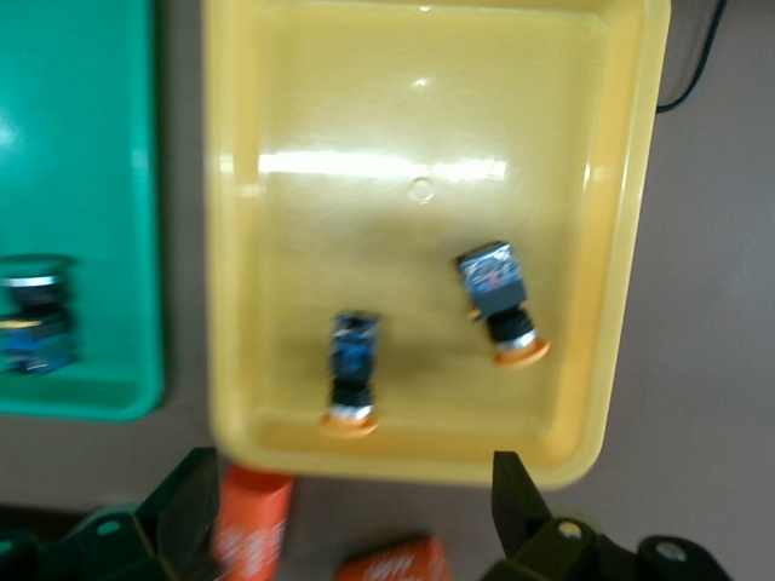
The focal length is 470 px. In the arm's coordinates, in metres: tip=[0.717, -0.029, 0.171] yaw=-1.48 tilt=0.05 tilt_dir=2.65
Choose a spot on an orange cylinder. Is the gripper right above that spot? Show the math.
Orange cylinder: pixel (254, 496)
Going straight down, the gripper lands at: (380, 337)
Offset right in the picture: about -0.087 m
Offset up in the picture: about -0.106 m
Picture right, in the arm's axes = (cos(yaw), sin(yaw)) = (cos(-1.48), sin(-1.48)) = (0.091, -0.996)
Picture up, in the arm's axes = (-sin(yaw), cos(yaw)) = (0.996, 0.091)
Move = offset right * picture right + offset up * picture up = -0.087 * (0.091, -0.996) + (-0.106) * (0.996, 0.091) = (-0.113, 0.077) m
Goal = tip + move = (0.717, -0.029) + (-0.113, 0.077) = (0.604, 0.048) m
Distance to move = sqrt((-0.113)^2 + 0.077^2) = 0.137 m
Lined up (within 0.02 m)? 0.137 >= 0.02, so no
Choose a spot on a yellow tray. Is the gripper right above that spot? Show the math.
Yellow tray: pixel (389, 138)
Going straight down, the gripper lands at: (380, 337)
Offset right in the picture: about 0.007 m
Offset up in the picture: about 0.135 m
Picture right, in the arm's axes = (cos(yaw), sin(yaw)) = (cos(-1.48), sin(-1.48)) = (0.091, -0.996)
Picture up, in the arm's axes = (-sin(yaw), cos(yaw)) = (0.996, 0.091)
Move = offset right * picture right + offset up * picture up = 0.007 * (0.091, -0.996) + 0.135 * (0.996, 0.091) = (0.135, 0.005) m
Goal = tip + move = (0.717, -0.029) + (0.135, 0.005) = (0.852, -0.024) m
Distance to move = sqrt(0.135^2 + 0.005^2) = 0.135 m
Lined up (within 0.02 m)? 0.135 >= 0.02, so no
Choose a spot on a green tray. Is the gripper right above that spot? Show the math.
Green tray: pixel (76, 57)
Going straight down, the gripper lands at: (380, 337)
Offset right in the picture: about -0.195 m
Offset up in the picture: about 0.188 m
Picture right, in the arm's axes = (cos(yaw), sin(yaw)) = (cos(-1.48), sin(-1.48)) = (0.091, -0.996)
Picture up, in the arm's axes = (-sin(yaw), cos(yaw)) = (0.996, 0.091)
Move = offset right * picture right + offset up * picture up = -0.195 * (0.091, -0.996) + 0.188 * (0.996, 0.091) = (0.170, 0.211) m
Goal = tip + move = (0.717, -0.029) + (0.170, 0.211) = (0.887, 0.182) m
Distance to move = sqrt(0.170^2 + 0.211^2) = 0.271 m
Lined up (within 0.02 m)? 0.271 >= 0.02, so no
